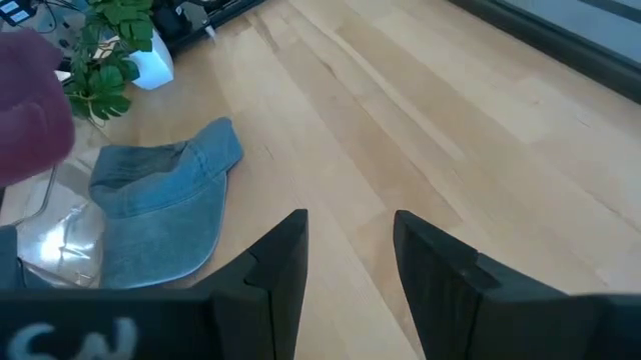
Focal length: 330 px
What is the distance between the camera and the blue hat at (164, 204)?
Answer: About 34.2 cm
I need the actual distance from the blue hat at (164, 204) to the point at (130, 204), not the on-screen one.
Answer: About 3.4 cm
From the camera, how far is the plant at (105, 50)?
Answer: About 46.3 cm
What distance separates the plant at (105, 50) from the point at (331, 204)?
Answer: About 40.4 cm
